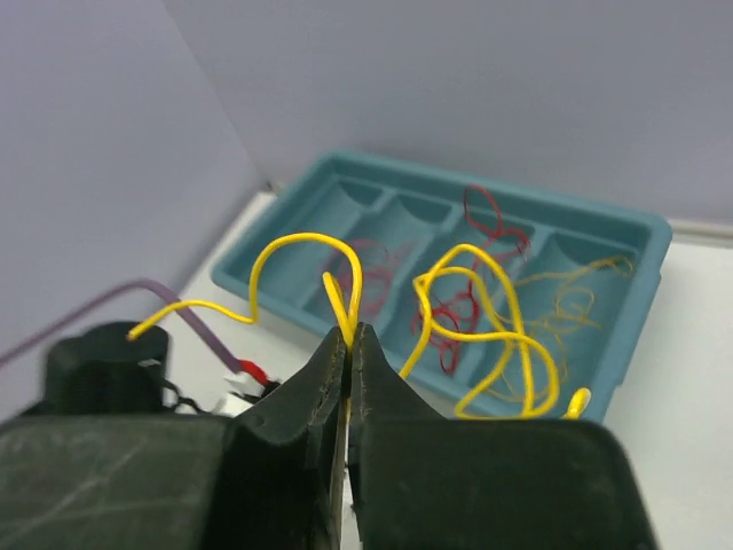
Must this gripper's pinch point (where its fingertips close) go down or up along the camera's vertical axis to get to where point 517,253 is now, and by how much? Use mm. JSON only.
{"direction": "up", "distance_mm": 52}

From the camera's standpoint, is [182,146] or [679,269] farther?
[182,146]

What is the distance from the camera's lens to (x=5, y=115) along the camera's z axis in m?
0.526

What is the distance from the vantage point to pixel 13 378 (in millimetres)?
575

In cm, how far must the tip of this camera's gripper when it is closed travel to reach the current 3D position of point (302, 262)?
56.4

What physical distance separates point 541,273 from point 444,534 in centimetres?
59.2

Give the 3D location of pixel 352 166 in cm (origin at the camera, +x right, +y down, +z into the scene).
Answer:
(-2.7, -18.1, 73.5)

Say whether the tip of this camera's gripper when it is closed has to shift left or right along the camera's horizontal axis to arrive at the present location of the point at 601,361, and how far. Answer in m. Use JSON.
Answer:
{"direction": "right", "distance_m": 0.221}

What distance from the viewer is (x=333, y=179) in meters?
0.769

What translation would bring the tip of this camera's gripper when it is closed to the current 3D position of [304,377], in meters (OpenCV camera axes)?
(-0.009, 0.002, -0.050)

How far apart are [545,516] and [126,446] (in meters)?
0.030

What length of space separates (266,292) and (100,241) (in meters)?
0.249

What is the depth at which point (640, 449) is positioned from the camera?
1.446 ft

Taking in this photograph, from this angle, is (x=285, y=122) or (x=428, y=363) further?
(x=285, y=122)

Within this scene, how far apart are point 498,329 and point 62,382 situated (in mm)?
422

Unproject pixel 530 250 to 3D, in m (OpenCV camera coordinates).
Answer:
(0.204, -0.035, 0.569)

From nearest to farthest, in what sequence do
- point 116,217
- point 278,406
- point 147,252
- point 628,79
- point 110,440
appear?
point 110,440
point 278,406
point 628,79
point 116,217
point 147,252

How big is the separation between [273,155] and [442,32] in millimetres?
408

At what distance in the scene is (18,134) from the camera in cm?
54.0

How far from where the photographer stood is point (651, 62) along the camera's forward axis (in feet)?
1.561

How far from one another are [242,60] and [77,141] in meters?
0.264

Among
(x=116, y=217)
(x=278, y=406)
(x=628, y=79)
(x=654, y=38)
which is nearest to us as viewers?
(x=278, y=406)

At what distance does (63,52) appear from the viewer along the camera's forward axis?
0.569m

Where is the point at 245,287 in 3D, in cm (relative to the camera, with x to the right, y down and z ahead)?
(-16.5, 1.2, 60.6)

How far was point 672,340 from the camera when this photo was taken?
1.640ft

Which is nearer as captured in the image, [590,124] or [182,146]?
[590,124]

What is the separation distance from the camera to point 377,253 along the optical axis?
687 millimetres
